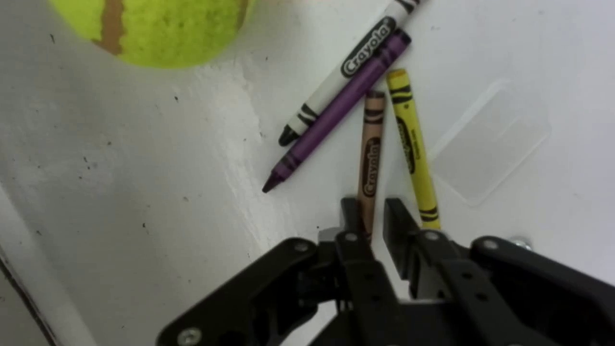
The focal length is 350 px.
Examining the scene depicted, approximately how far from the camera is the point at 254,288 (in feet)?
0.325

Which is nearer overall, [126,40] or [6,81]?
[126,40]

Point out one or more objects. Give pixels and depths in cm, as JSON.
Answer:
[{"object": "yellow crayon", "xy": [414, 148], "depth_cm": 15.6}, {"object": "tennis ball", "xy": [167, 29], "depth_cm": 9.5}, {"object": "white counter", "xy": [167, 167], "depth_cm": 16.2}, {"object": "white-wrapped crayon", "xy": [350, 66], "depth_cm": 14.3}, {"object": "purple crayon", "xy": [335, 113], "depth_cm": 14.9}]

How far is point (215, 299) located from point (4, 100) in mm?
135

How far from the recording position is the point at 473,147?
0.162 m

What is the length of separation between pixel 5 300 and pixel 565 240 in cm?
28.1

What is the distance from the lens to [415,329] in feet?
0.270

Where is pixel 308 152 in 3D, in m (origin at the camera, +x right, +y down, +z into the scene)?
(0.000, -0.010, 0.155)

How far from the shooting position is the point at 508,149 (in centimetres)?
16.3

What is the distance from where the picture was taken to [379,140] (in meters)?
0.155

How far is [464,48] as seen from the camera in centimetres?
14.8

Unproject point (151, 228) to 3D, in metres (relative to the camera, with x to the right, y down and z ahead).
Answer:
(-0.077, 0.025, 0.172)

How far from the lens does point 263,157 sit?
161 millimetres

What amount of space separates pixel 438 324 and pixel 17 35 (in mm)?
185

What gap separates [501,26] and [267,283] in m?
0.137

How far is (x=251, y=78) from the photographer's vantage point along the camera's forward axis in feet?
0.491

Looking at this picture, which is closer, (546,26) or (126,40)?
(126,40)

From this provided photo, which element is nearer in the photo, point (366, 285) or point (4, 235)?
point (366, 285)
